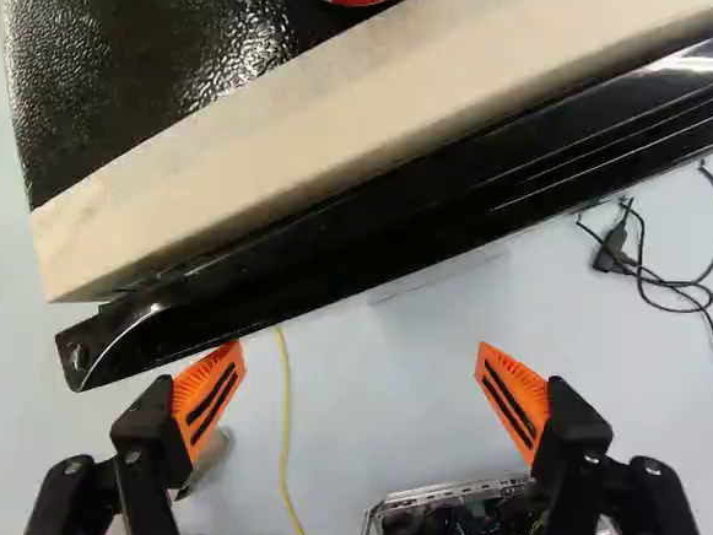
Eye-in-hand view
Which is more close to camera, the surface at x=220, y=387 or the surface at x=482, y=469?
The surface at x=220, y=387

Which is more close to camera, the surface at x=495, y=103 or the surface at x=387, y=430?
The surface at x=495, y=103

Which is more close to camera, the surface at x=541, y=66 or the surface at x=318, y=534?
The surface at x=541, y=66

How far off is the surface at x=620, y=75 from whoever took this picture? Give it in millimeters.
115 mm

